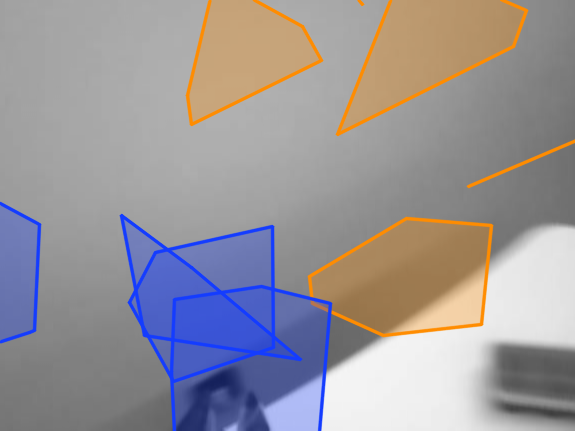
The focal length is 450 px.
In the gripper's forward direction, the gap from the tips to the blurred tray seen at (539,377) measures 234 millimetres.
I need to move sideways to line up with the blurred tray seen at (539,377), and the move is 252 millimetres to the right.
